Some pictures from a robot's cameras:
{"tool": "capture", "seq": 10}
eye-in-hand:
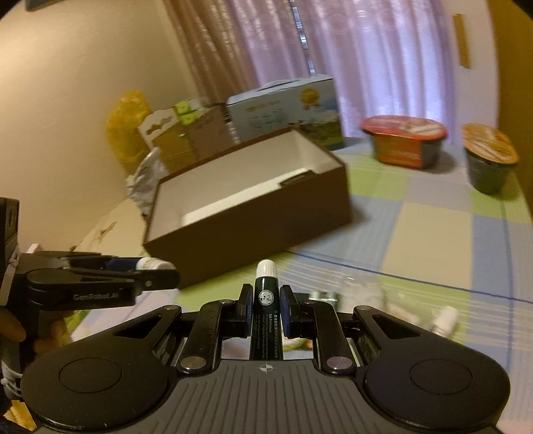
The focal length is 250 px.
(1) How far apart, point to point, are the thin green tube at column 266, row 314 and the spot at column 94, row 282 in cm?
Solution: about 11.8 centimetres
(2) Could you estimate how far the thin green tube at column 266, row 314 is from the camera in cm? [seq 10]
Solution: about 11.1 centimetres
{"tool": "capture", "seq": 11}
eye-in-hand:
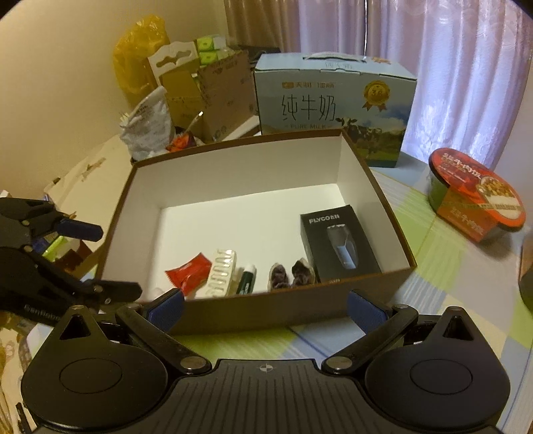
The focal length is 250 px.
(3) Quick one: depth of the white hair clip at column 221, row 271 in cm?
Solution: about 30.7 centimetres
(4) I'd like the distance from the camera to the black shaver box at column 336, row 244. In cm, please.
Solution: about 30.9 centimetres
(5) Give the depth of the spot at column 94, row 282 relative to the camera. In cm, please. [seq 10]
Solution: about 13.5 centimetres
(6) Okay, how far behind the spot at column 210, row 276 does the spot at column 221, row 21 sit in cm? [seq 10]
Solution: about 82.0 centimetres
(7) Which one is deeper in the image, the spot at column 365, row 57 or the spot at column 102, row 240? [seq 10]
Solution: the spot at column 102, row 240
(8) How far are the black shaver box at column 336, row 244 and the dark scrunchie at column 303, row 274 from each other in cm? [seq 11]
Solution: about 5.9 centimetres
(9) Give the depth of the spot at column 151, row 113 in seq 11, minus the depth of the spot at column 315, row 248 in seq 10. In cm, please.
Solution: 50.7 centimetres
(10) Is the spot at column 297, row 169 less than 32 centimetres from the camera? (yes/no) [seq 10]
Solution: no
